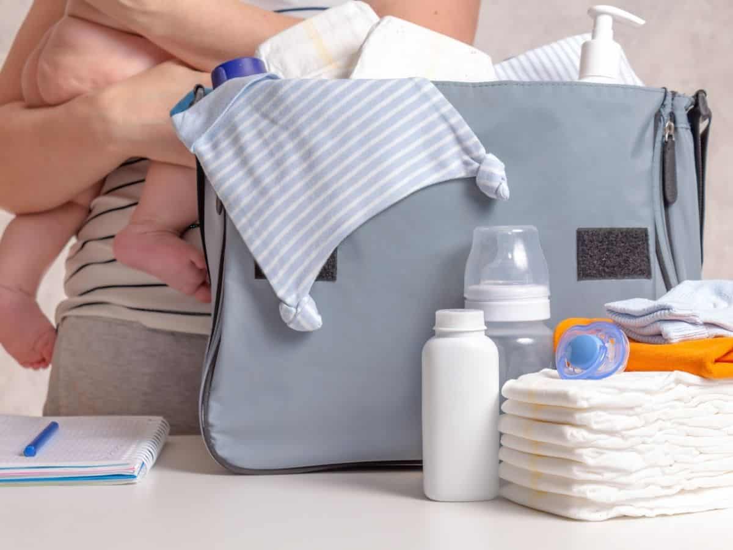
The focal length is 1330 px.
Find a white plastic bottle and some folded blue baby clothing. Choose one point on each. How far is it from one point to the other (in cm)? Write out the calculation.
White plastic bottle: at (460, 409), depth ≈ 92.2 cm
Folded blue baby clothing: at (325, 165), depth ≈ 99.2 cm
Difference in the image plane ≈ 19.9 cm
Depth difference = 99.2 − 92.2 = 7.0 cm
Distance = √(difference in the image plane² + depth difference²) = √(19.9² + 7.0²) = 21.1 cm
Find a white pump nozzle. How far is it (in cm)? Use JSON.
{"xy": [604, 44], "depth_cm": 105.2}
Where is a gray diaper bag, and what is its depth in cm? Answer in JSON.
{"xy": [418, 264], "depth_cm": 100.4}
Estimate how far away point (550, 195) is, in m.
1.02
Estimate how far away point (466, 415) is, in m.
0.92
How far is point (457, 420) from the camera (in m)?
0.92
